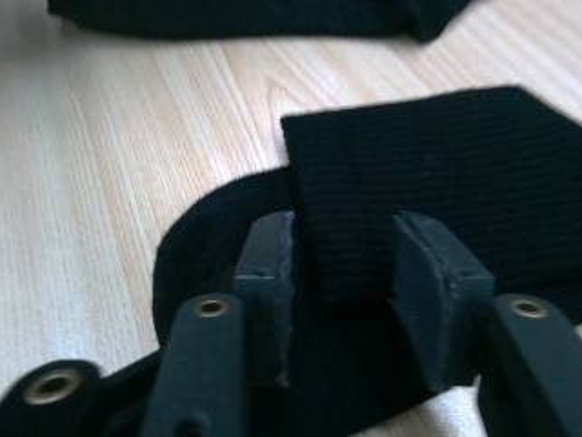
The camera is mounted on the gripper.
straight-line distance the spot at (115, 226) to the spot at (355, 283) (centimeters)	8.6
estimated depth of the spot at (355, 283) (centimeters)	9.2
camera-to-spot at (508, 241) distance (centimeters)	9.3
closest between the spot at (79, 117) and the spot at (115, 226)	spot at (115, 226)
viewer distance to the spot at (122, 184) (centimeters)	14.3
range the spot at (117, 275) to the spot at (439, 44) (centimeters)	15.5
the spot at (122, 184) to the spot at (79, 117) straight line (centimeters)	4.2
